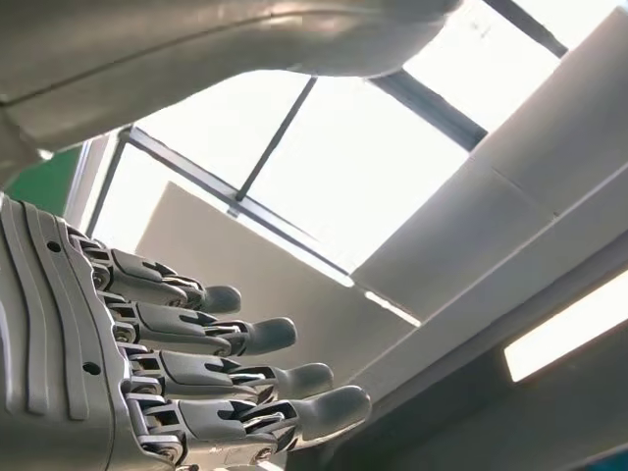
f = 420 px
| point [356, 153] z-depth | 293 cm |
| how much farther point [376, 324] is than point [612, 224] | 60 cm |
| viewer distance to point [571, 172] | 275 cm |
| point [463, 90] to point [571, 172] dist | 84 cm |
| camera depth of point [539, 200] | 286 cm |
